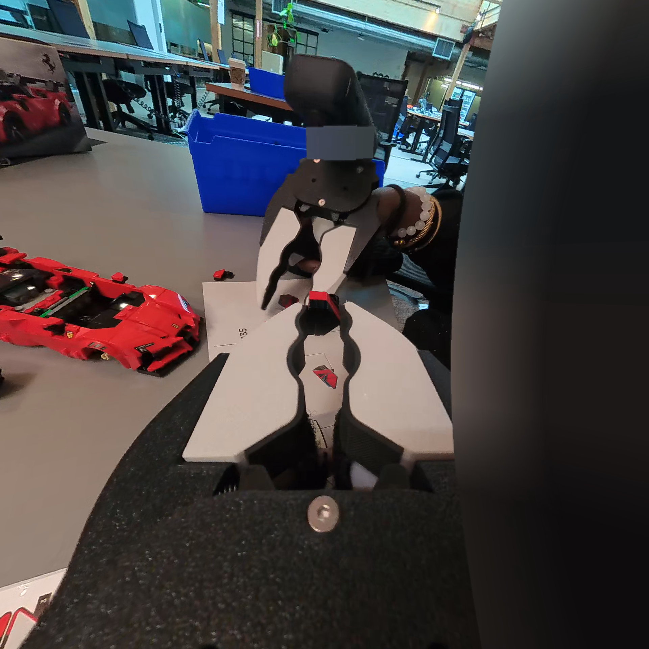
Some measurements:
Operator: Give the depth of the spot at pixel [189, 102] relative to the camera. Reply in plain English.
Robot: Looks like 414.8 cm.
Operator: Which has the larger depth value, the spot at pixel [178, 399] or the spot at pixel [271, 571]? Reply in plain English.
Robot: That's the spot at pixel [178, 399].
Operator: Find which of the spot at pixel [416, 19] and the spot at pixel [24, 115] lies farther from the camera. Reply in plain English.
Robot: The spot at pixel [416, 19] lies farther out.
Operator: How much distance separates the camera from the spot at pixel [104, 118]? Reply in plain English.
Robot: 257.3 cm or so.
